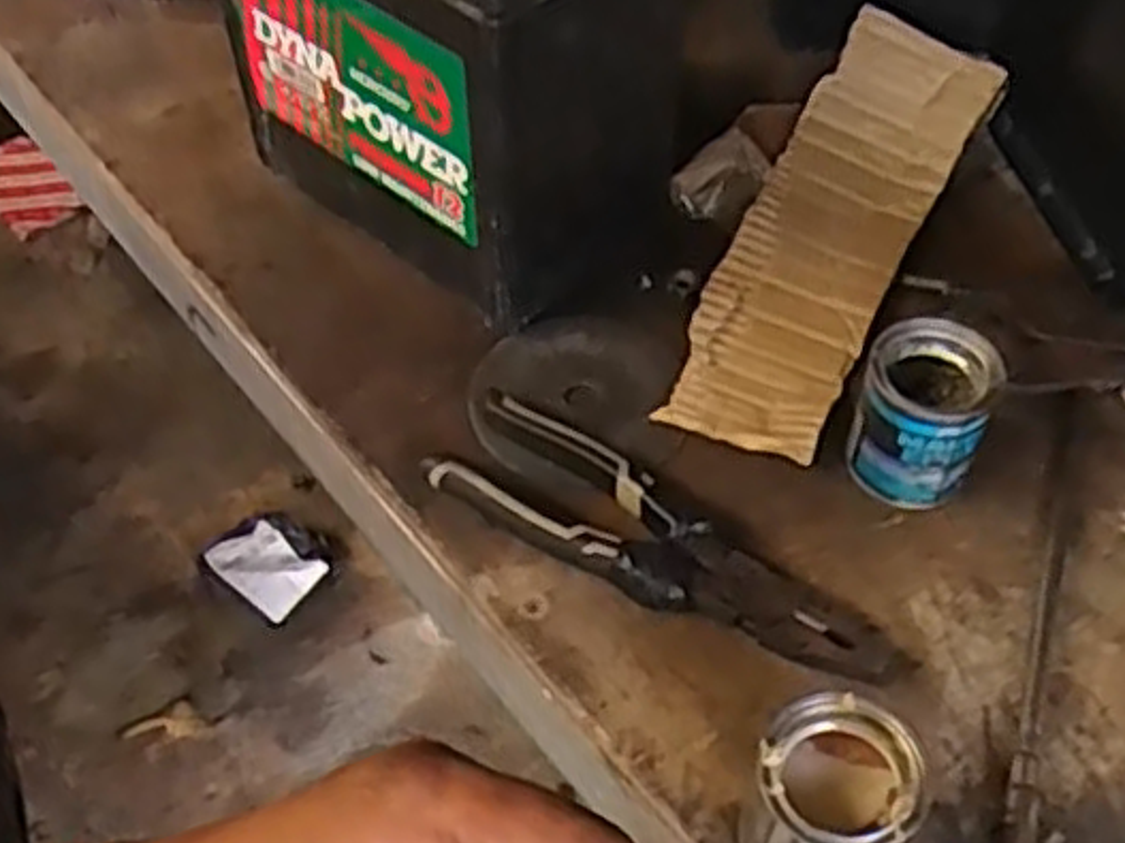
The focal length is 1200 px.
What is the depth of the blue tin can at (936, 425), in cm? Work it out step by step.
Edge pixels: (953, 320), (882, 502)
Actual size across the line of sight ~ 8.4 cm
Size in pixels = sqrt((953 - 882)**2 + (502 - 320)**2) = 195 px
Depth = focal length * actual size / size in pixels = 1200 * 8.4 / 195 = 51.7 cm
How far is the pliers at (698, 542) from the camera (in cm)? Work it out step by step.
Edge pixels: (480, 413), (916, 662)
Actual size across the line of sight ~ 20.9 cm
Size in pixels = sqrt((916 - 480)**2 + (662 - 413)**2) = 502 px
Depth = focal length * actual size / size in pixels = 1200 * 20.9 / 502 = 50.0 cm
